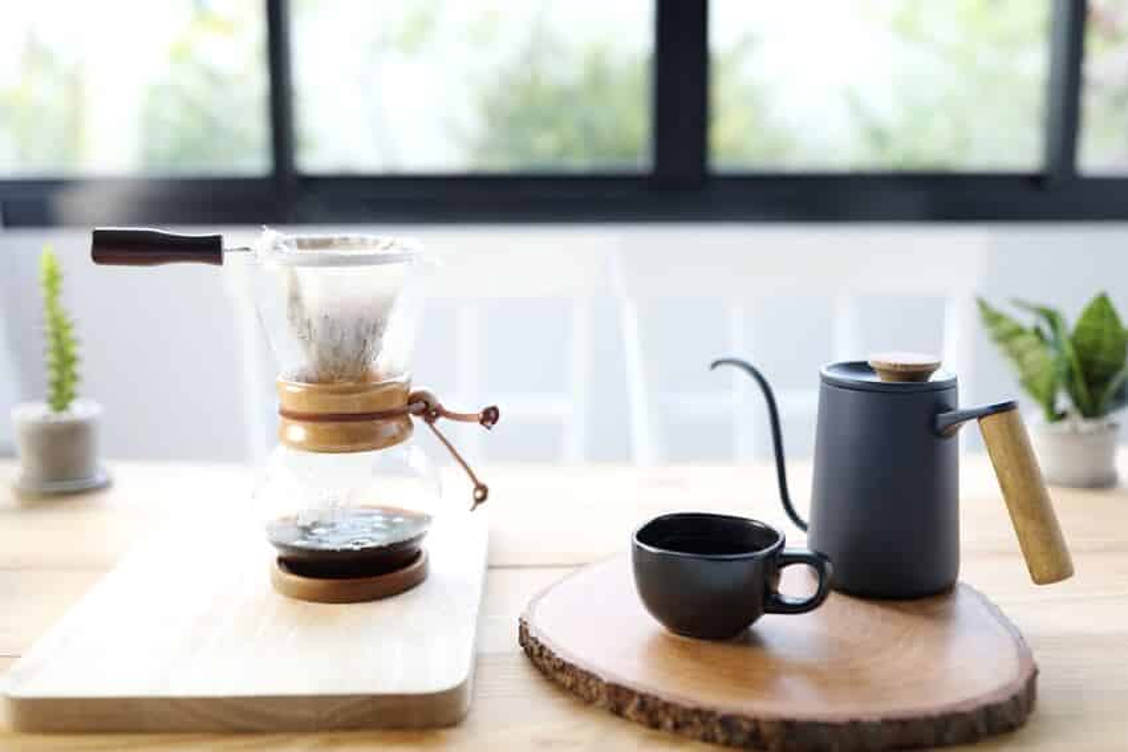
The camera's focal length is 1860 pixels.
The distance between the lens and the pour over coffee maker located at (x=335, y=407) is 110.1 centimeters.
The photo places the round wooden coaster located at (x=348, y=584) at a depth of 108.8 centimeters.
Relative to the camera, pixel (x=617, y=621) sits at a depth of 105.1 centimeters.
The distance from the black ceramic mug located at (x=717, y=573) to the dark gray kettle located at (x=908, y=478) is 14.9 centimeters.
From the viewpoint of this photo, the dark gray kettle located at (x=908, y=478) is 108.2 centimeters away.
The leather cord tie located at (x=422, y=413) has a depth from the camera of 114.0 centimeters.
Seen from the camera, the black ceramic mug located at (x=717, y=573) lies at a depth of 100.4 centimeters.
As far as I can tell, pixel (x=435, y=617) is 106.7 centimeters from the camera.
